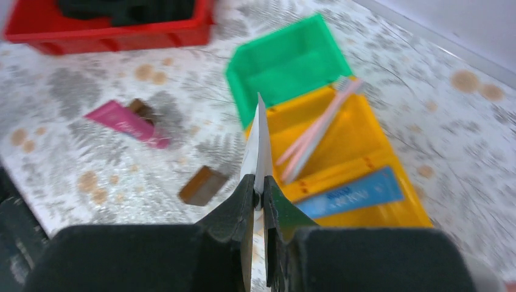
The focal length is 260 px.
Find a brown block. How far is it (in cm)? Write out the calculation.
Position in the image: (209, 179)
Edges: (187, 203), (216, 171)
Apparent size = sqrt((216 - 187)**2 + (203 - 171)**2) = 43 px
Physical size ~ 6.0 cm
Distance from the camera = focal length * physical size / apparent size = 260 * 6.0 / 43 = 36.3 cm
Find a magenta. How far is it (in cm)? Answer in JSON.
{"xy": [112, 115], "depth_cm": 34.3}
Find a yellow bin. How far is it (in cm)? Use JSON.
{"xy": [366, 156], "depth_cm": 33.3}
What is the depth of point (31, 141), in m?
0.54
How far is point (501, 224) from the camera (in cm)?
35.4
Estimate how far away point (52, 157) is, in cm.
52.1
